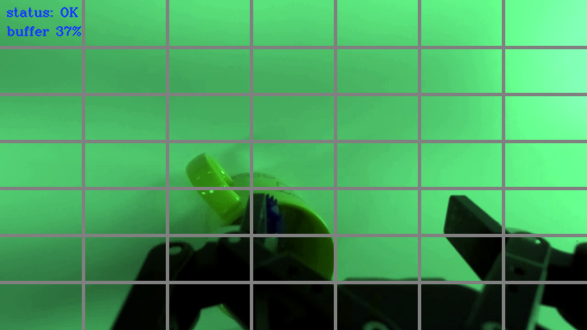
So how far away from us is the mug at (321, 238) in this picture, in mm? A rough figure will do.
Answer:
The photo places the mug at (321, 238) at a depth of 249mm.
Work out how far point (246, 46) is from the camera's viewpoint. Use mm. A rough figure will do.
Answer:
The depth of point (246, 46) is 278mm.
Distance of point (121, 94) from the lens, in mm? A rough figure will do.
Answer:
Point (121, 94) appears at a camera distance of 261mm.
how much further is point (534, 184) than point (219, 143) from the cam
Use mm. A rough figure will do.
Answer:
The depth of point (534, 184) exceeds that of point (219, 143) by 100mm.
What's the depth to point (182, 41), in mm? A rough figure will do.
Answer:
Point (182, 41) has a depth from the camera of 265mm.
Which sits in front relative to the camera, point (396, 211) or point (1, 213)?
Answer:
Between point (396, 211) and point (1, 213), the one closer to the camera is point (1, 213).
